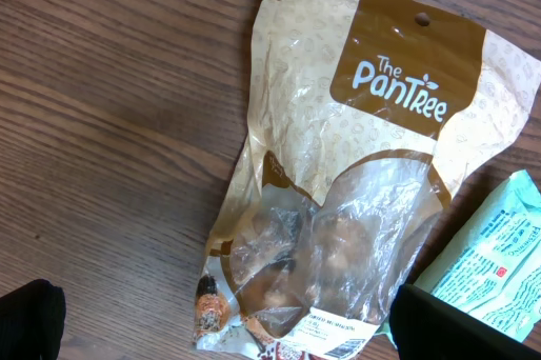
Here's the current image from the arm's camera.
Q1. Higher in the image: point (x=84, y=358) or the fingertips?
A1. The fingertips.

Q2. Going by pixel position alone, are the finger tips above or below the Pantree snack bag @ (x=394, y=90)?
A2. Below.

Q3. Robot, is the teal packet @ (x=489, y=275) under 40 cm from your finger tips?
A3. yes

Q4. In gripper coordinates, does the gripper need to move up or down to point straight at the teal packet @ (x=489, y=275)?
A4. Down.

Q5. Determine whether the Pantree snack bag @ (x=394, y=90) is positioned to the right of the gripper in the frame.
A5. yes

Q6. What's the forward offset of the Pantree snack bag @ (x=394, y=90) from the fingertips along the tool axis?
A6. Roughly 8.8 cm.

